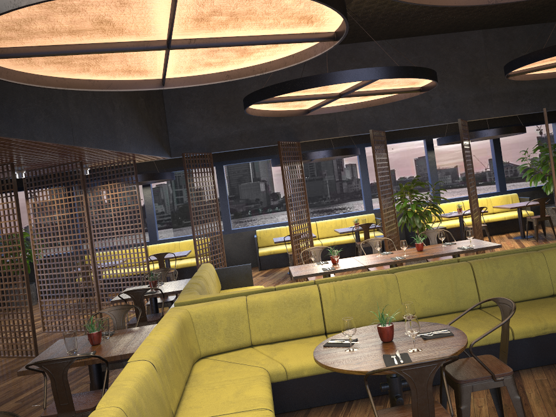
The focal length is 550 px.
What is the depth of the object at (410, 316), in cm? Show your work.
Edges: (407, 302), (412, 333)
Physical span ≈ 21.3 cm
Span in pixels = sqrt((412 - 407)^2 + (333 - 302)^2) = 31 px
Depth = focal length * physical span / span in pixels = 550 * 21.3 / 31 = 377.9 cm
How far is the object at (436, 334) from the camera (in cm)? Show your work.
Edges: (420, 337), (451, 331)
Physical span ≈ 20.6 cm
Span in pixels = sqrt((451 - 420)^2 + (337 - 331)^2) = 32 px
Depth = focal length * physical span / span in pixels = 550 * 20.6 / 32 = 354.1 cm
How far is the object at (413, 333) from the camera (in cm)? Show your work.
Edges: (411, 314), (414, 352)
Physical span ≈ 23.6 cm
Span in pixels = sqrt((414 - 411)^2 + (352 - 314)^2) = 38 px
Depth = focal length * physical span / span in pixels = 550 * 23.6 / 38 = 341.6 cm
